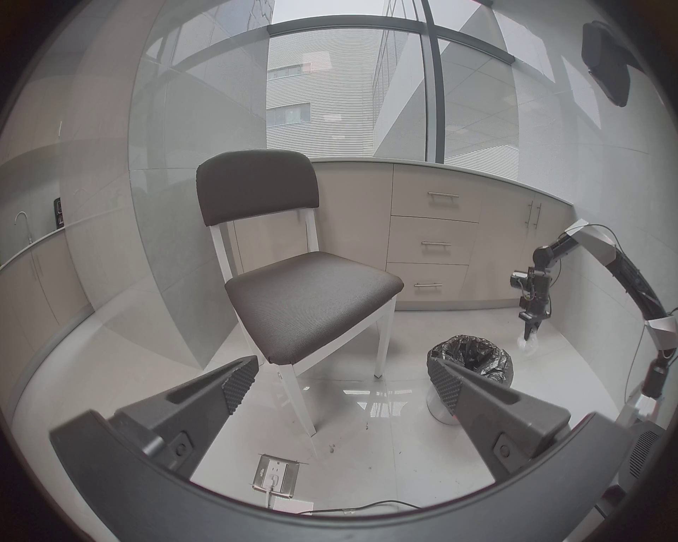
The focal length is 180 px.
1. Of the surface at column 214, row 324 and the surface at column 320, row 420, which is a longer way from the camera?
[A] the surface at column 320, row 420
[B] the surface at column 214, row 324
B
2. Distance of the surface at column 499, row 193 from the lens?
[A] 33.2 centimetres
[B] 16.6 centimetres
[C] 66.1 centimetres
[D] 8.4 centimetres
C
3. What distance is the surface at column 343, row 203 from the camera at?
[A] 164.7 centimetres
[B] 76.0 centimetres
B
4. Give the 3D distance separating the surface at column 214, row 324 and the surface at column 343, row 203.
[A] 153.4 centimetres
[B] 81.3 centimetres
B
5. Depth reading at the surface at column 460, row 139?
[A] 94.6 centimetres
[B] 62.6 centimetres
A
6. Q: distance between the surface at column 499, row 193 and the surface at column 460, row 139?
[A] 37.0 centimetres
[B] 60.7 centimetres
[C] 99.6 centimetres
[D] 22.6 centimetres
B
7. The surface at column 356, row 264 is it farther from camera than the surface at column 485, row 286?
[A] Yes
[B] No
B
